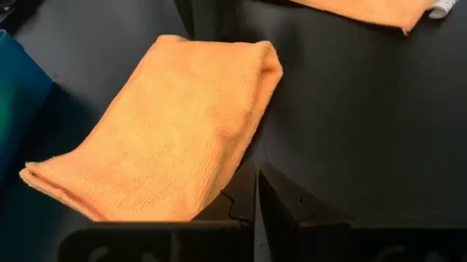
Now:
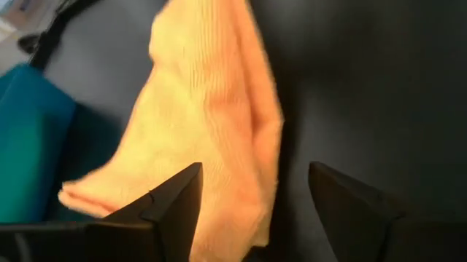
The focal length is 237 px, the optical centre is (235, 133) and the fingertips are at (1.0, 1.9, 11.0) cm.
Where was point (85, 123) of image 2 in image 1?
[59, 105]
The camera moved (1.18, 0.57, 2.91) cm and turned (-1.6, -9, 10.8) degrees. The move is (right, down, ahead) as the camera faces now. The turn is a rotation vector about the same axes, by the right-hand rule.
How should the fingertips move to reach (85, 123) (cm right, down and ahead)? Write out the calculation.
Same point in image 1: (59, 105)
Lens distortion: small
With the camera's turn undone = (59, 105) rotated by (1.6, 9, -10.8) degrees = (108, 128)
Parallax in x = 108 - 85 = 23 px
Pixels from centre = 108 - 235 = -127 px
Depth = (focal length · move right - pixels from centre · move ahead) / parallax = (237 · 1.18 - (-127) · 2.91) / 23 = (279.66 - (-369.57)) / 23 = 649.23 / 23 = 28.2 cm
Right of the camera ≈ -18.1 cm
Down from the camera ≈ -1.2 cm
From the fingertips = (right, down, depth) - fingertips = (-18.1, -1.2, 28.2) - (1.0, 1.9, 11.0) = (-19.1, -3.1, 17.2) cm
Between the fingers? no
